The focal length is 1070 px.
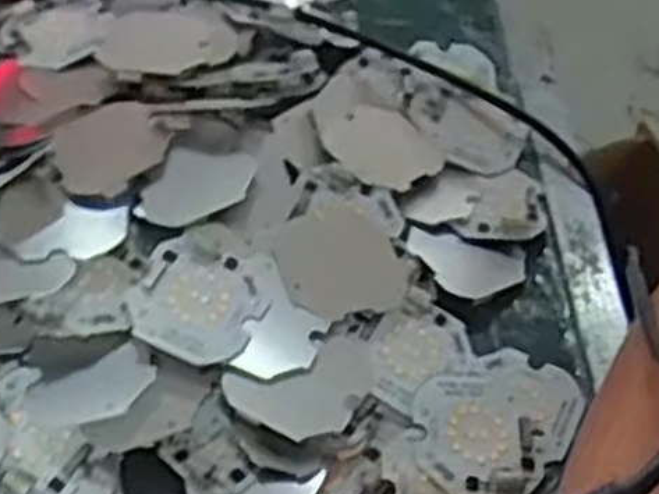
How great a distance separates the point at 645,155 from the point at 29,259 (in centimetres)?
71.0

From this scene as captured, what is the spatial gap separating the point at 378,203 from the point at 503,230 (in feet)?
0.175

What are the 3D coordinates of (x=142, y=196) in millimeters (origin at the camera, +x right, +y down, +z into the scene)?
(-72, -19, 418)

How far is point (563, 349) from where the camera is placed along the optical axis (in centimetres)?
41.7

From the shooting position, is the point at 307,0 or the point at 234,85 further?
the point at 307,0

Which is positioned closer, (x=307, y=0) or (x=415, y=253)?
(x=415, y=253)

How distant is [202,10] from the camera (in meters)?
0.495

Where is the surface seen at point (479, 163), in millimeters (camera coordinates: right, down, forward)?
(67, -37, 470)

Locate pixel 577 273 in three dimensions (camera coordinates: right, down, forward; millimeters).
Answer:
(103, 11, 438)

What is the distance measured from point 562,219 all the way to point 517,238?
2.4 cm

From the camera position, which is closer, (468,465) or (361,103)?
(468,465)

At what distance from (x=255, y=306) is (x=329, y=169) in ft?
0.240

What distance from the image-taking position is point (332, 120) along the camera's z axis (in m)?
0.462

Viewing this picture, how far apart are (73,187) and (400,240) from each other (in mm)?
131

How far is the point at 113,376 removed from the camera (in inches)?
15.30

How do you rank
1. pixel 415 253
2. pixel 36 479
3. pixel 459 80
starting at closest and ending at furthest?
pixel 36 479 → pixel 415 253 → pixel 459 80

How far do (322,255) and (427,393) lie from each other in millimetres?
67

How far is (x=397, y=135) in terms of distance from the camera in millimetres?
464

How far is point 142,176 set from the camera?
422 millimetres

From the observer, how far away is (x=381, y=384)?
1.316 ft

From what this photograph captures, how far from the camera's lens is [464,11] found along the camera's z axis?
0.528 meters

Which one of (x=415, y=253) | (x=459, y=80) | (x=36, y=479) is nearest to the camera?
(x=36, y=479)

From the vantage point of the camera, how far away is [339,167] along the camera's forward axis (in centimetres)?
43.9
